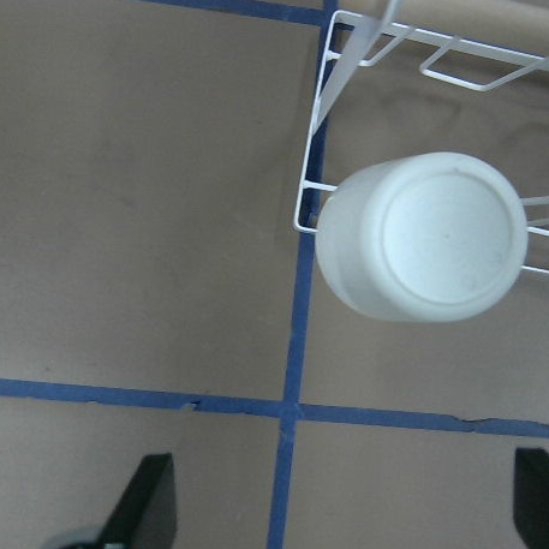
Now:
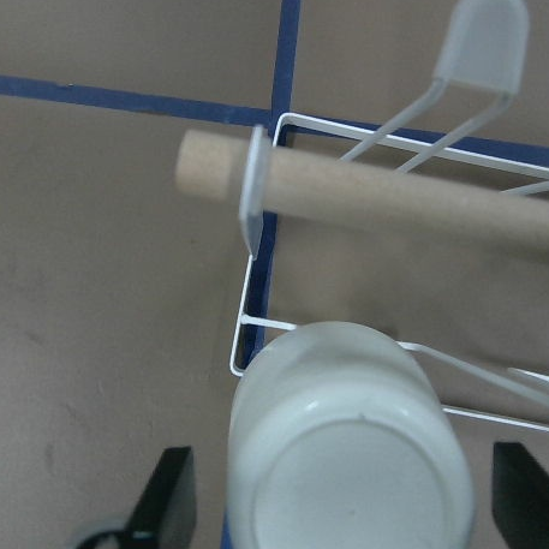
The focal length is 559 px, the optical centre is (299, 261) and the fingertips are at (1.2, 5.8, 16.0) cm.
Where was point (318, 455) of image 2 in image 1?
[425, 197]
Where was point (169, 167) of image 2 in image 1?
[239, 58]
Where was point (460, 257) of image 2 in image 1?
[479, 136]
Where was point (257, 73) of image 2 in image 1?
out of view
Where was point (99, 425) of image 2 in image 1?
[185, 275]
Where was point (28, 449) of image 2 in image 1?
[126, 295]
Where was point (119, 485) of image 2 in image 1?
[204, 323]
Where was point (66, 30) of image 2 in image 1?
out of view
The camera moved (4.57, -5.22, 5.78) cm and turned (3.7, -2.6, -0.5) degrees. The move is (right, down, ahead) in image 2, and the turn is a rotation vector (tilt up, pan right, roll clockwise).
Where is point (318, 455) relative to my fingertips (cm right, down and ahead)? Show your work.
Match in image 1: (425, 197)
Lens distortion: small
Corrected for the turn = (425, 197) rotated by (-3.7, 2.6, 0.5) degrees = (452, 234)
Disparity in y = 234 - 455 = -221 px
Pixels from centre = 234 - 261 = -27 px
Depth = (focal length × move down - pixels from centre × move ahead) / disparity = (559 × (-5.22) - (-27) × 5.78) / (-221) = (-2917.98 - (-156.06)) / (-221) = -2761.92 / (-221) = 12.5 cm
Right of the camera = (x - centre x) × depth / focal length = (318 - 299) × 12.5 / 559 = 0.4 cm
Down from the camera = (y - centre y) × depth / focal length = (455 - 261) × 12.5 / 559 = 4.3 cm
From the fingertips = (right, down, depth) - fingertips = (0.4, 4.3, 12.5) - (1.2, 5.8, 16.0) = (-0.8, -1.5, -3.5) cm
If I closed now, would that point be between the fingertips? no
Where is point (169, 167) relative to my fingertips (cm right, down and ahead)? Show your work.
Match in image 1: (239, 58)
Lens distortion: small
Corrected for the turn = (239, 58) rotated by (-3.7, 2.6, 0.5) degrees = (267, 98)
Disparity in x = 267 - 169 = 98 px
Pixels from centre = 267 - 299 = -32 px
Depth = (focal length × move right - pixels from centre × move ahead) / disparity = (559 × 4.57 - (-32) × 5.78) / 98 = (2554.63 - (-184.96)) / 98 = 2739.59 / 98 = 28.0 cm
Right of the camera = (x - centre x) × depth / focal length = (169 - 299) × 28.0 / 559 = -6.5 cm
Down from the camera = (y - centre y) × depth / focal length = (167 - 261) × 28.0 / 559 = -4.7 cm
From the fingertips = (right, down, depth) - fingertips = (-6.5, -4.7, 28.0) - (1.2, 5.8, 16.0) = (-7.7, -10.5, 12.0) cm
If I closed now, would that point be between the fingertips? no
